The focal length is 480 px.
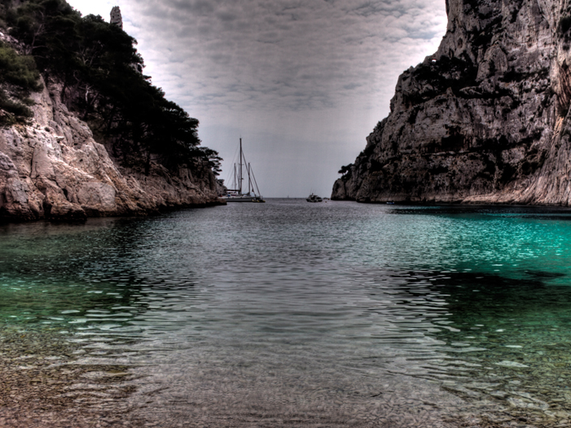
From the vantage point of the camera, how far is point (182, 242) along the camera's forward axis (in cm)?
2734

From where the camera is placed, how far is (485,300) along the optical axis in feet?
37.7

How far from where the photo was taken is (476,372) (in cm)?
638

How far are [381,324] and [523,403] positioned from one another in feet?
14.2

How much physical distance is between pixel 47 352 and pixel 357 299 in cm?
698

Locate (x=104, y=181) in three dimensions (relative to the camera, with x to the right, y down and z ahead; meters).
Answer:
(-18.07, -3.30, 50.44)

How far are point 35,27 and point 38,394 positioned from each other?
5093 centimetres

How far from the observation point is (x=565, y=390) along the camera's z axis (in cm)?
555

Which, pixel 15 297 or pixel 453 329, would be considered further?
pixel 15 297

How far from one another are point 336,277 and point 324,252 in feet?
22.7

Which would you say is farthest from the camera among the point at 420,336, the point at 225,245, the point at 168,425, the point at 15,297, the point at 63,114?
the point at 63,114

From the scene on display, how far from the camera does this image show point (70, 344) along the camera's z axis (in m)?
8.17

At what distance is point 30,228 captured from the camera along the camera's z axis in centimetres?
3281

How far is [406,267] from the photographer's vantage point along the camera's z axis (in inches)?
695

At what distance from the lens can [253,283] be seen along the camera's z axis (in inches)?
569

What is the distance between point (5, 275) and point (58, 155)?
3132 centimetres

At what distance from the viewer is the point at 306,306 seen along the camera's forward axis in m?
11.2

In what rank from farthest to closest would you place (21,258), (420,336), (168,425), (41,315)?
(21,258), (41,315), (420,336), (168,425)

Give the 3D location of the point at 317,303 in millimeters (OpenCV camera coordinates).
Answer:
(783, 2151, 11552)

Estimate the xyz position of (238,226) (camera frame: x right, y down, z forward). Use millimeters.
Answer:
(-4038, 1120, 42671)

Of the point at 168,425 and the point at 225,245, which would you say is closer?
the point at 168,425

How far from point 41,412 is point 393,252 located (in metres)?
18.8

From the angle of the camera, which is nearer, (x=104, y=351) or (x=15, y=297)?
(x=104, y=351)
